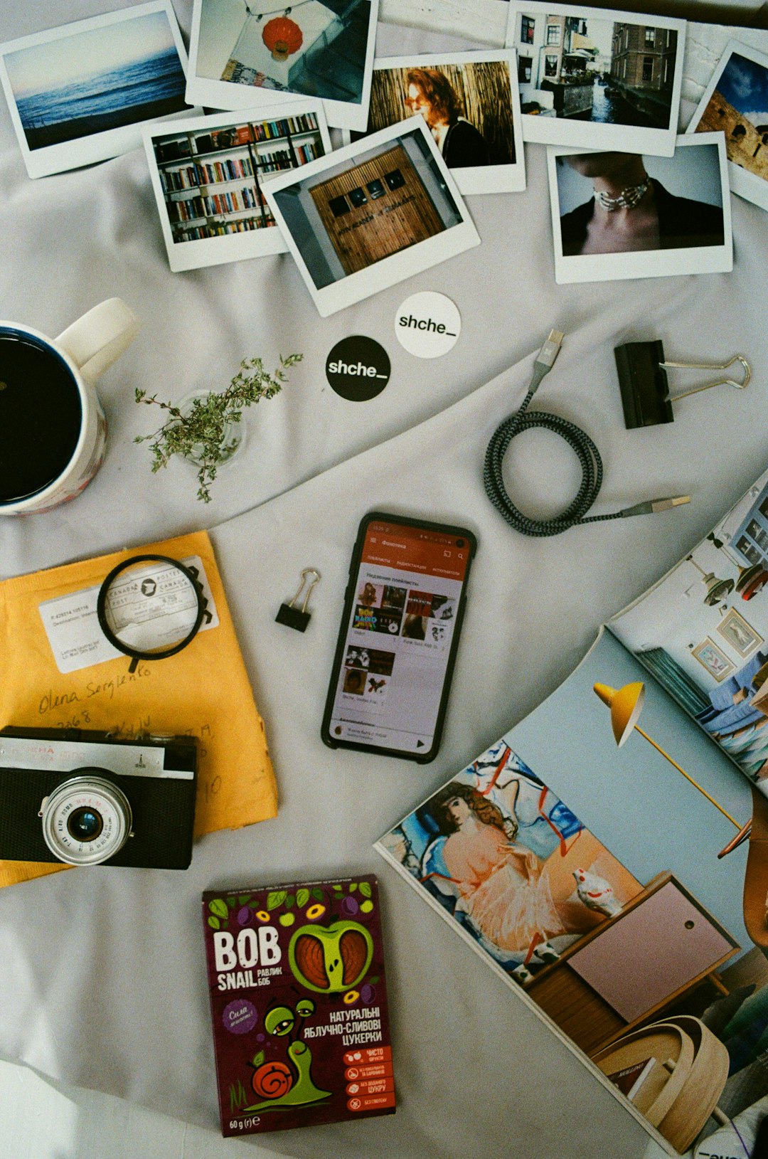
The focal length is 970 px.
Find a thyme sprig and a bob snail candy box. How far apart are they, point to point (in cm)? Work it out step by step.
Thyme sprig: at (211, 420), depth ≈ 54.3 cm
Bob snail candy box: at (298, 1004), depth ≈ 57.5 cm
Difference in the image plane ≈ 34.3 cm
Depth difference = 57.5 − 54.3 = 3.2 cm
Total distance = √(difference in the image plane² + depth difference²) = √(34.3² + 3.2²) = 34.4 cm
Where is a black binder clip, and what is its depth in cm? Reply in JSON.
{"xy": [656, 385], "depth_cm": 60.1}
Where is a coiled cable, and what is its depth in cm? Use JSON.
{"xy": [578, 449], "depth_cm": 59.5}
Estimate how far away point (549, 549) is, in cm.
60.5
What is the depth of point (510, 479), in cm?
60.8
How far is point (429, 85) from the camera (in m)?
0.599
